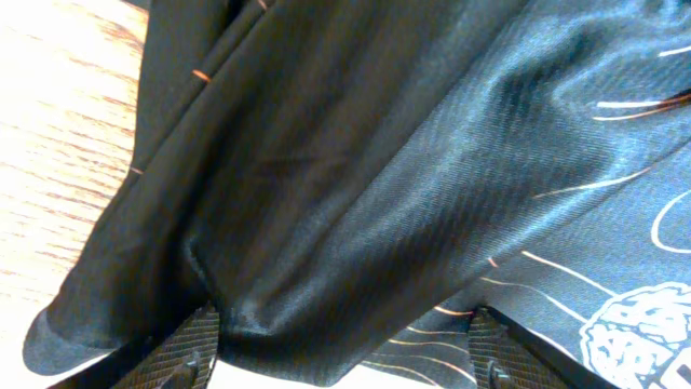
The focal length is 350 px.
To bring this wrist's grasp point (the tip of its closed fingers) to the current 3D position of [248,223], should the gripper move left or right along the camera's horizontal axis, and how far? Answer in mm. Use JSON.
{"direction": "left", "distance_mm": 24}

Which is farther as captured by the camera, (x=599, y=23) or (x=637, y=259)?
(x=637, y=259)

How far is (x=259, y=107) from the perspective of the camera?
7.9 centimetres

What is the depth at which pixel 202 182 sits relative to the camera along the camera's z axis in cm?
8.3

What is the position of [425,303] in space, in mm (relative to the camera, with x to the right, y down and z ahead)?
(21, 29, 96)

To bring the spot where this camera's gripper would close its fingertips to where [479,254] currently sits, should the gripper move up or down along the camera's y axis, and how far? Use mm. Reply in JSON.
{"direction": "up", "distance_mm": 19}

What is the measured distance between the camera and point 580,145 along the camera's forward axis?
8.1 centimetres

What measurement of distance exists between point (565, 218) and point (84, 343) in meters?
0.124

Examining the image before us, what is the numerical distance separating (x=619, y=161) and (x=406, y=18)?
0.059 metres

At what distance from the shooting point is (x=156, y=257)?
0.283 ft

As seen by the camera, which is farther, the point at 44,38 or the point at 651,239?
the point at 651,239

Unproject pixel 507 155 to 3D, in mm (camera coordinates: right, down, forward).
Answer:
(38, -10, 83)

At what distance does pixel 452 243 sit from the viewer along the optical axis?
0.294ft

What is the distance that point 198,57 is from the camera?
7.3 centimetres

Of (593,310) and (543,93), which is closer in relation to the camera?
(543,93)

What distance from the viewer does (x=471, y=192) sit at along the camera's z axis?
0.085 m

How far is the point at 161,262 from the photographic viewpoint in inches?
3.44

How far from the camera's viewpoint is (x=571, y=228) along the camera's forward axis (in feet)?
0.299

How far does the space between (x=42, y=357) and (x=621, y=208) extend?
15.7cm

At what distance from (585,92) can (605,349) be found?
8.5 centimetres

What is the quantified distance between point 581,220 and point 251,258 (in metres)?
0.086

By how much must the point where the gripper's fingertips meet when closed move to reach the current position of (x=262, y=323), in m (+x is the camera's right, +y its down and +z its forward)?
(-0.022, 0.001, 0.001)

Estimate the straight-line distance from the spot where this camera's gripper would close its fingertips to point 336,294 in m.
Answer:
0.008

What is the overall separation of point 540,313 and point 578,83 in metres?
0.067

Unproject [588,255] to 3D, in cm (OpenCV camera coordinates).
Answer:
(6.6, 1.6, 9.5)
